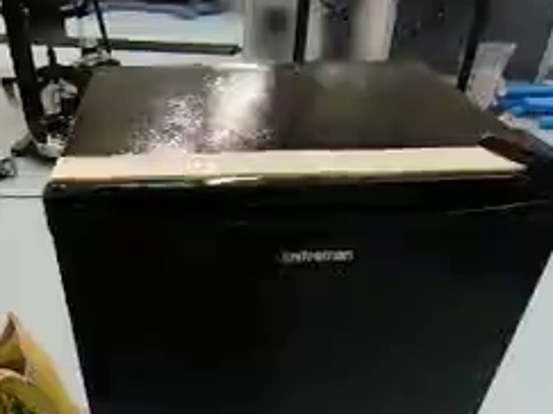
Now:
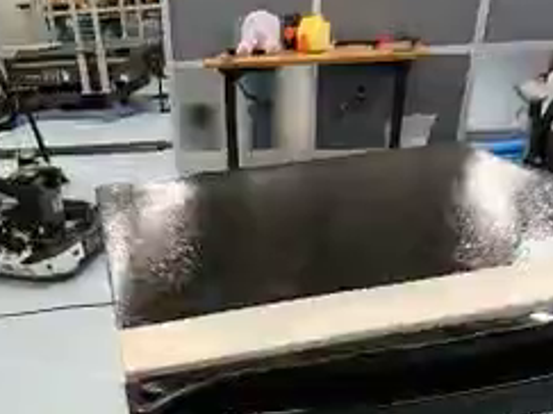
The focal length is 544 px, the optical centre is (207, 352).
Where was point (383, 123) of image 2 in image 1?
[458, 48]
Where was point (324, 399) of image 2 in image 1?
[175, 212]
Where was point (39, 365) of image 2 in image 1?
hidden
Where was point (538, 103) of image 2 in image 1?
out of view
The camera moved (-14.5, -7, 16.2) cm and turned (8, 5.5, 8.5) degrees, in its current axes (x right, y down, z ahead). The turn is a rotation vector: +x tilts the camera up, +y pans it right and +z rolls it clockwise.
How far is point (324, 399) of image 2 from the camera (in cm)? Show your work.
Same point in image 1: (175, 212)
Lens distortion: small
With the camera's turn undone = (175, 212) rotated by (-8, -5.5, -8.5) degrees = (109, 299)
Parallax in x = 109 - 324 = -215 px
Pixels from centre = 109 - 207 = -98 px
Depth = (focal length * move right - pixels from centre * move ahead) / parallax = (544 * (-14.5) - (-98) * 16.2) / (-215) = (-7888 - (-1587.6)) / (-215) = -6300.4 / (-215) = 29.3 cm
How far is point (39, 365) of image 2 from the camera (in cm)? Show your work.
Same point in image 1: hidden, so can't triangulate
Depth by eye: about 170.9 cm
